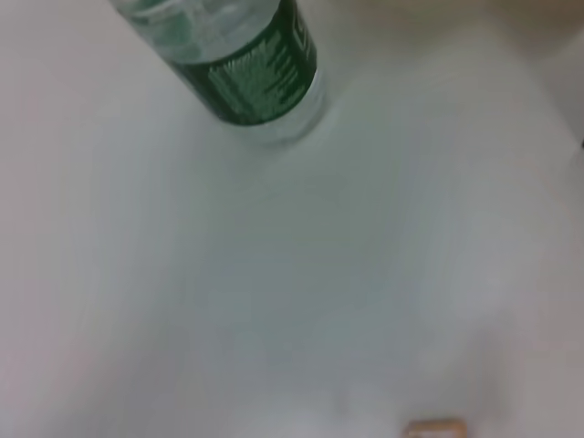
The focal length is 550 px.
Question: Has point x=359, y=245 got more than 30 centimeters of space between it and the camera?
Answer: Nope

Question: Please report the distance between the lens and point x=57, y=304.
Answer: 26.7 centimeters

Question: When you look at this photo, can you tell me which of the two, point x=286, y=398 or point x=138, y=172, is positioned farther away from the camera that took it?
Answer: Point x=138, y=172

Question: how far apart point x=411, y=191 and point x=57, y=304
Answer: 17.6 centimeters

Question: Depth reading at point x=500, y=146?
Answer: 24.0 centimeters

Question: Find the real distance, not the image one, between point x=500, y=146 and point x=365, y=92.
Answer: 6.7 centimeters

